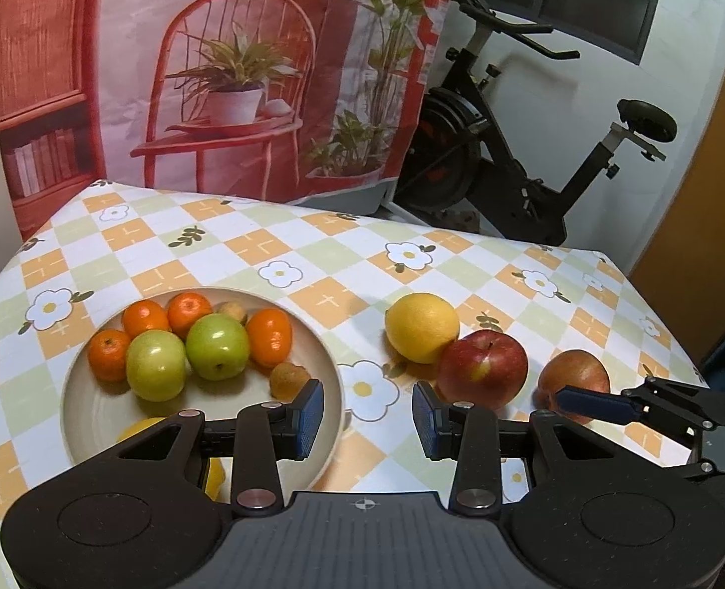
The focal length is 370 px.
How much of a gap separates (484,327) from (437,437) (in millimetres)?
275

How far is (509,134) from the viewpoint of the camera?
1352 mm

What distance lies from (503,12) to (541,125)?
58.6 cm

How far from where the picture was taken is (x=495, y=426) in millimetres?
89

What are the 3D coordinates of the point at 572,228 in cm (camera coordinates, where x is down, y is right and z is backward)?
(-27.2, 85.1, -132.9)

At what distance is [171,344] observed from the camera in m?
0.214

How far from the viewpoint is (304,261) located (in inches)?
15.21

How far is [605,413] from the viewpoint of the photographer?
0.621ft

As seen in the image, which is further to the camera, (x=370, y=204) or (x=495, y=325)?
(x=370, y=204)

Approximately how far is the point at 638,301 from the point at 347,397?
50.5 centimetres

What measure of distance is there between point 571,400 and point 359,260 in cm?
26.4

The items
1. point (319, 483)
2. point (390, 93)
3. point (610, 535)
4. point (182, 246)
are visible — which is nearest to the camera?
point (610, 535)

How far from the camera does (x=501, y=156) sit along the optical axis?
1.164m

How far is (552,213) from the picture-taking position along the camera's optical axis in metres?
1.109

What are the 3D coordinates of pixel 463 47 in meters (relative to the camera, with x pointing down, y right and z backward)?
(-0.888, 0.360, -1.091)

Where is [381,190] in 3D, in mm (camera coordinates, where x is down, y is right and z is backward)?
(-386, 71, -1347)

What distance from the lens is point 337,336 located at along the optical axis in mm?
314

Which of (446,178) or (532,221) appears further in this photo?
(446,178)

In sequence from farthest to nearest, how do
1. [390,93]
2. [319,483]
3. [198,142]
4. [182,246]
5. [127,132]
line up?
[390,93] → [198,142] → [127,132] → [182,246] → [319,483]

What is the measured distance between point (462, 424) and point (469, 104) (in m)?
1.321

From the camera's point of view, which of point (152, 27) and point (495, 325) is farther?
point (152, 27)

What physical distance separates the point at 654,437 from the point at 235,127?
3.083ft

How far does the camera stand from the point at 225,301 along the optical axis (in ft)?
0.940
